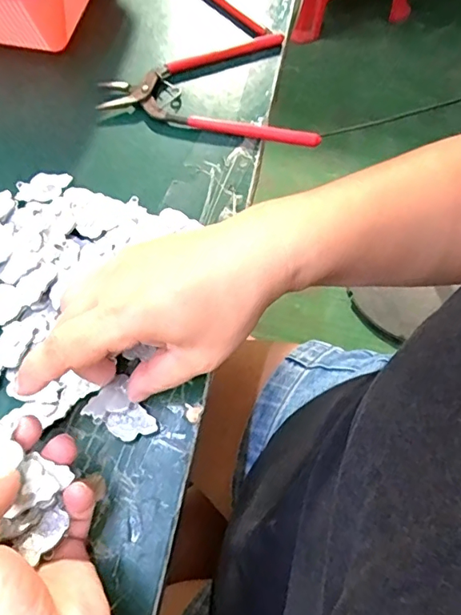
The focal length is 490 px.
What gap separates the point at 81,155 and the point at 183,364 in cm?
19.4

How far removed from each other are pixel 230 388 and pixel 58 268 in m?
0.249

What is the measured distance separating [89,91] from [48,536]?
1.013 ft

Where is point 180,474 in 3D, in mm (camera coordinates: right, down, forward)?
(-27, 91, 269)

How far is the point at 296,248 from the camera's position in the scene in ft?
0.774

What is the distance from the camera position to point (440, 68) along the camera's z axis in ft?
4.854

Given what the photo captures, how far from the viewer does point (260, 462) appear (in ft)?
1.315

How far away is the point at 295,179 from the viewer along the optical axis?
1.228 metres

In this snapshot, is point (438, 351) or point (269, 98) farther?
point (269, 98)

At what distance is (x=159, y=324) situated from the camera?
220 mm

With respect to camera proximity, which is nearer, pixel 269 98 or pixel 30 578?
pixel 30 578

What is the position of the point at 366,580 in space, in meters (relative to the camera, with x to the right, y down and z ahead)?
(0.046, 0.092, 0.167)

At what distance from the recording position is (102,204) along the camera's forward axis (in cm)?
33.1

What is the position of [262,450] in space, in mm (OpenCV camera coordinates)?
(27, 121, 417)

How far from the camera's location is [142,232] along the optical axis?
0.315m

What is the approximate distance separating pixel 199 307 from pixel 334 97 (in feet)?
4.255

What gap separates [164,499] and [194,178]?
210 millimetres

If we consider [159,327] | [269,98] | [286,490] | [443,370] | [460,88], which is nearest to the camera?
[443,370]

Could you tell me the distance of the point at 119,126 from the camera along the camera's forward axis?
1.188ft

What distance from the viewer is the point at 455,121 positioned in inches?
49.89

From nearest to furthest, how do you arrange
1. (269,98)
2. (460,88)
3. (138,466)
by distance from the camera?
1. (138,466)
2. (269,98)
3. (460,88)

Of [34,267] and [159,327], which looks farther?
[34,267]

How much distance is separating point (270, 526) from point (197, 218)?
202 millimetres
